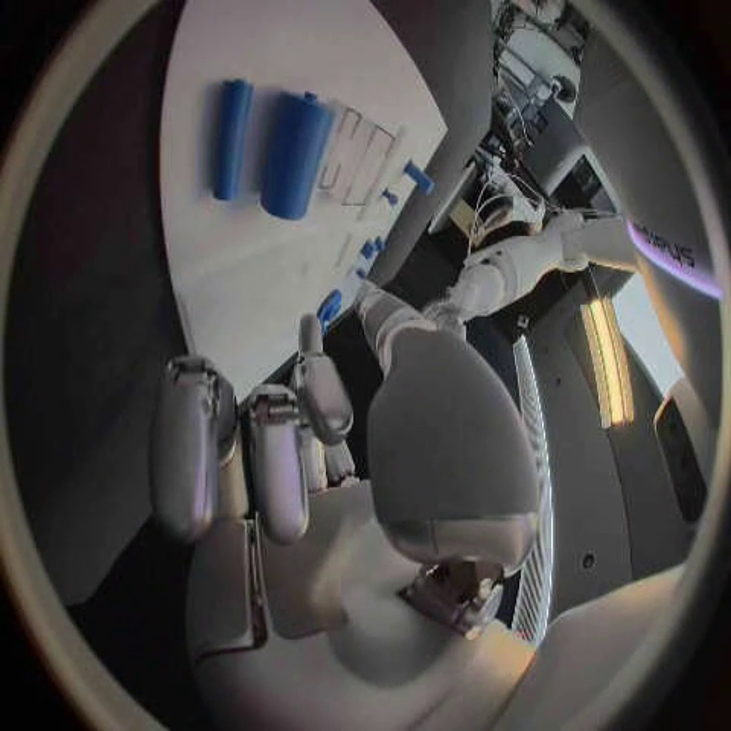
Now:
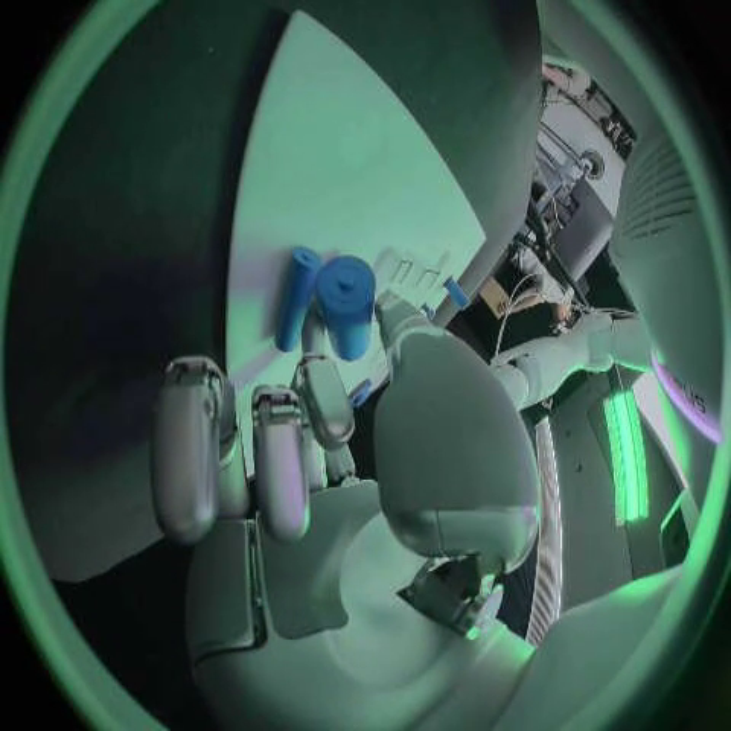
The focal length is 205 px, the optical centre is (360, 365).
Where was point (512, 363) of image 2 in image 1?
[486, 261]
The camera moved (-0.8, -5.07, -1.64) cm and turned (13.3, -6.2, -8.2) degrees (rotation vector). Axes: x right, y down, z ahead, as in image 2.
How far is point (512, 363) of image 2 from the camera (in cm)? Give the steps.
In image 1: (486, 261)
Lens distortion: too large to triangulate
Depth ~ 39.0 cm
